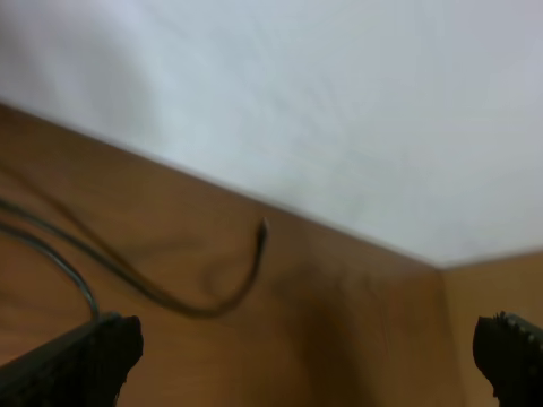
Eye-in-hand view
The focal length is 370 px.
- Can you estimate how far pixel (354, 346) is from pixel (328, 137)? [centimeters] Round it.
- Just about 35 centimeters.
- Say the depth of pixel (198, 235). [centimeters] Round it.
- 37 centimeters from the camera.
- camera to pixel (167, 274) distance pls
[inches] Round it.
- About 13 inches.
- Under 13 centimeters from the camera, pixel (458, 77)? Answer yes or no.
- no
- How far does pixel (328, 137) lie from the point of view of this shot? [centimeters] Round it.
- 32 centimeters, roughly.
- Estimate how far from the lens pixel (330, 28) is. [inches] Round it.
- The camera is 8 inches from pixel (330, 28).
